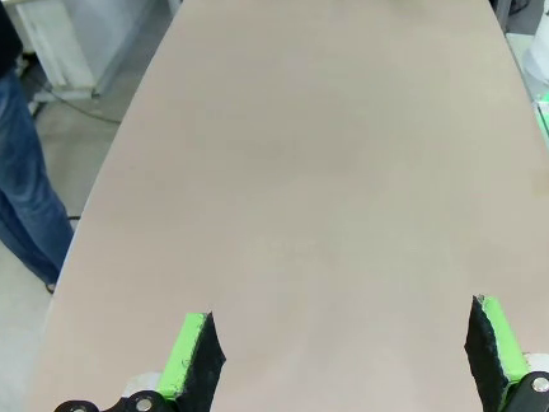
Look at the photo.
Between the surface at (482,369) and the surface at (285,399), the one that comes first in depth is the surface at (482,369).
From the lens, the surface at (188,260) is about 50 centimeters away.
In this photo, of the surface at (511,153) and the surface at (534,5), the more distant one is the surface at (534,5).
The depth of the surface at (468,56) is 68 centimeters.
From where the picture was taken, the surface at (472,139) is about 57 centimeters away.
